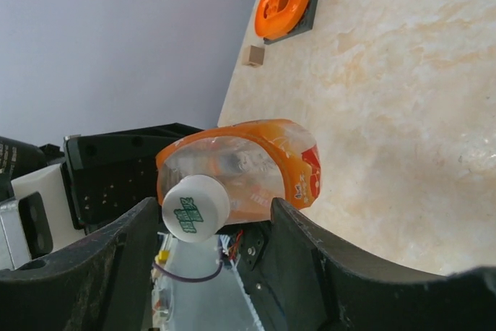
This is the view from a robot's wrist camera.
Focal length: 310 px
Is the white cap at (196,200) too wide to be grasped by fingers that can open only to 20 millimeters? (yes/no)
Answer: yes
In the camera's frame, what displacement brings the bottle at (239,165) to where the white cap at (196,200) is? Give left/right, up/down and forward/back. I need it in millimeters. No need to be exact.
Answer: left 21 millimeters; down 15 millimeters; back 39 millimeters
